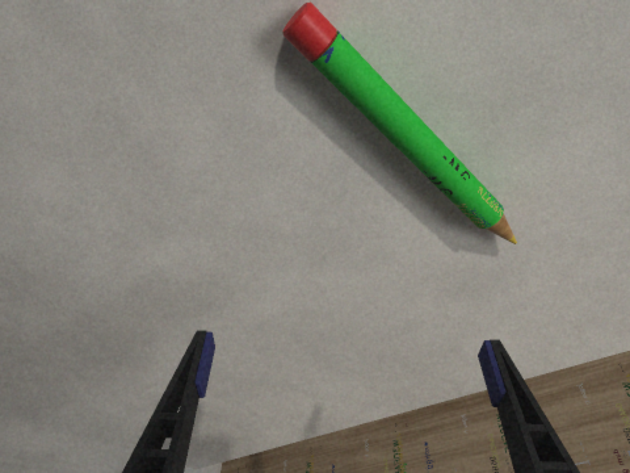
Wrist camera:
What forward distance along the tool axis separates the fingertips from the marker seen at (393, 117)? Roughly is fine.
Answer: About 0.08 metres.
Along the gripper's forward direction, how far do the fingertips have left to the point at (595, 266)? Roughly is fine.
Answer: About 0.09 metres.
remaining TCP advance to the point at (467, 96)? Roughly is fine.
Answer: About 0.09 metres.
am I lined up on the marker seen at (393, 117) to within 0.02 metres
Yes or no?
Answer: No.
